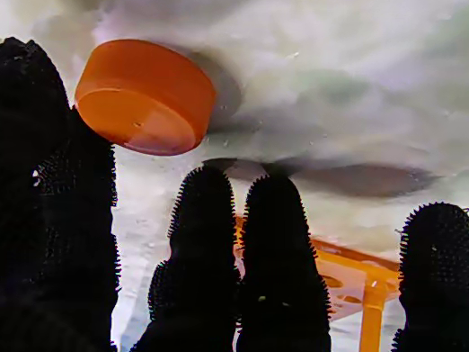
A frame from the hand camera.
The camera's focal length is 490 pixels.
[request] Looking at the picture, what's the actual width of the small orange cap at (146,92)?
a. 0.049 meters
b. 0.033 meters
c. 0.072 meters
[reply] b
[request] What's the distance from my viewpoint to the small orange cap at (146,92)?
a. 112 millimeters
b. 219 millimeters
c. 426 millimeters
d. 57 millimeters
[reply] a
